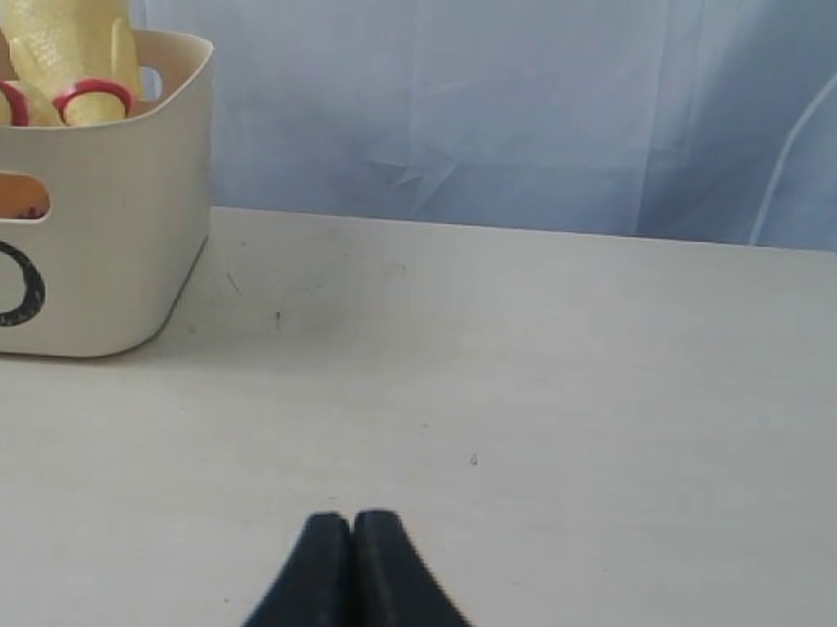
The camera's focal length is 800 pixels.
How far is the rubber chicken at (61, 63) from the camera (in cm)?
51.2
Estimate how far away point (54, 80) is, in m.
0.520
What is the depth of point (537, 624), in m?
0.335
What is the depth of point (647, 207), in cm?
77.6
